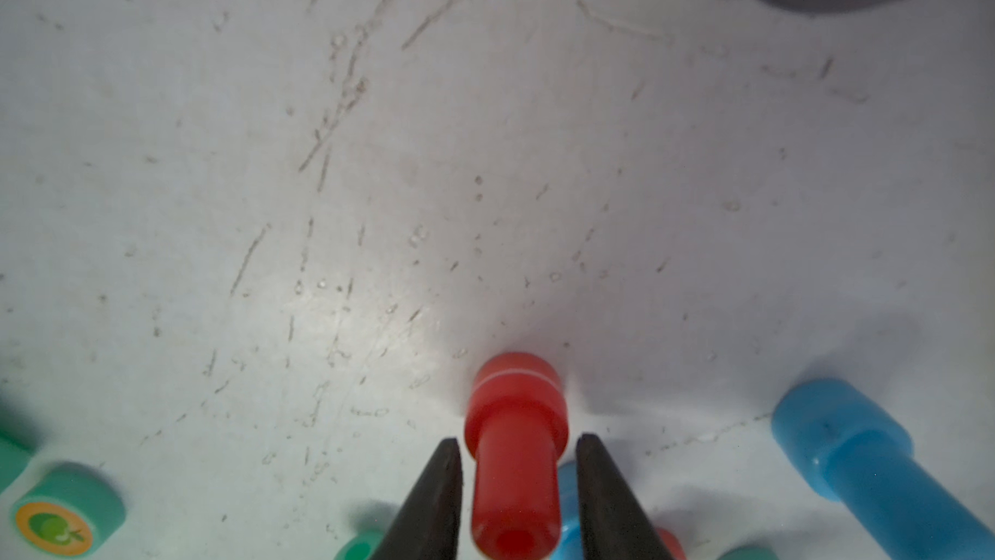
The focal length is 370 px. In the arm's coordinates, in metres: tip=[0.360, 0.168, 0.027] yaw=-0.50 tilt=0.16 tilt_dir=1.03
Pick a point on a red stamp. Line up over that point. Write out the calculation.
Red stamp: at (511, 466)
Going straight down, the gripper lands at: (519, 456)
Gap right in the picture ≈ -0.001 m
Gap up in the picture ≈ 0.015 m (measured in the arm's xy plane; from this camera angle, the point appears below the landing spot)
Picture right, in the arm's axes = (cos(yaw), sin(yaw)) = (cos(-0.50), sin(-0.50)) = (0.878, -0.479)
Picture up, in the arm's axes = (-sin(yaw), cos(yaw)) = (0.479, 0.878)
Move = gap right × picture right + gap up × picture up = -0.001 × (0.878, -0.479) + 0.015 × (0.479, 0.878) = (0.006, 0.014) m
Goal = tip + move = (0.360, 0.168) + (0.006, 0.014) = (0.366, 0.182) m
Distance to move = √(0.006² + 0.014²) = 0.015 m
Already lined up (within 0.02 m)? 0.015 < 0.02, so yes
